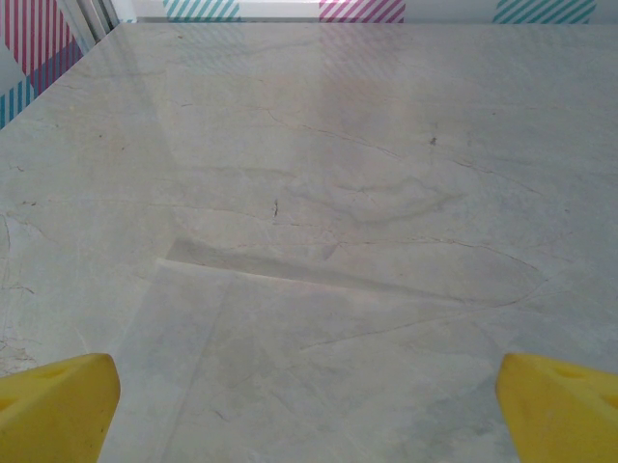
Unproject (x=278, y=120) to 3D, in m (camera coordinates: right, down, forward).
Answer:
(-0.018, -0.080, 0.269)

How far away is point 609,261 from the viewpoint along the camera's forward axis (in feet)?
0.584

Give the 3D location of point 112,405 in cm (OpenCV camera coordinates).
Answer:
(-4.8, 4.3, 9.4)

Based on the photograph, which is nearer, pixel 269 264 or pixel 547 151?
pixel 269 264

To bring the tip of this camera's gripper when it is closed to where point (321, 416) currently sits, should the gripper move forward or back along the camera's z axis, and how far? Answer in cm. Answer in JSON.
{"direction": "forward", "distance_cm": 4.9}

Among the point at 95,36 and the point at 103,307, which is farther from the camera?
the point at 95,36

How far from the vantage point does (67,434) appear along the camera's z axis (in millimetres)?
77

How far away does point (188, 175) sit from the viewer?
9.25 inches

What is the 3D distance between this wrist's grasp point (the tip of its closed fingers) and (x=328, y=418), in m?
0.060

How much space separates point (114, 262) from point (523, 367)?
18.3 centimetres

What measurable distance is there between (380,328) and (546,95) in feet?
0.748

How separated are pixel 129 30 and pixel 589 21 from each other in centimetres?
45.6

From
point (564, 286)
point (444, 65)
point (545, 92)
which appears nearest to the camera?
point (564, 286)

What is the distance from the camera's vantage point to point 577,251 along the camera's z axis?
0.601 ft

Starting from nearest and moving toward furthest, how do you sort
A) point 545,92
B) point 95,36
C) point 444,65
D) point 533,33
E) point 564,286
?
point 564,286 → point 545,92 → point 444,65 → point 533,33 → point 95,36

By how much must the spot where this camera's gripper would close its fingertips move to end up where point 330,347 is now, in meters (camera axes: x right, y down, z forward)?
(0.011, 0.013, 0.066)

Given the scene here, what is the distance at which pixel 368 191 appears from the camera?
21.8 cm

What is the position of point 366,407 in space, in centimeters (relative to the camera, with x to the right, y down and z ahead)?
(2.4, 6.6, 14.2)

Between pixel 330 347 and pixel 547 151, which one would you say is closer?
pixel 330 347

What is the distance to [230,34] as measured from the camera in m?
0.369

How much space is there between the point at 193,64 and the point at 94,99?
0.289ft

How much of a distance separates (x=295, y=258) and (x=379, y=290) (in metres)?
0.044

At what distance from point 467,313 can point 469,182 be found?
87 millimetres

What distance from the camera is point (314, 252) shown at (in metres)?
0.191

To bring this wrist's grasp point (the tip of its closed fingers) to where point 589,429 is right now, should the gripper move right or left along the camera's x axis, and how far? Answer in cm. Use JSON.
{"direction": "right", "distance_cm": 4.9}

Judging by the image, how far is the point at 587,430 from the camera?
2.61 inches

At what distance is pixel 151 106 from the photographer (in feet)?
0.954
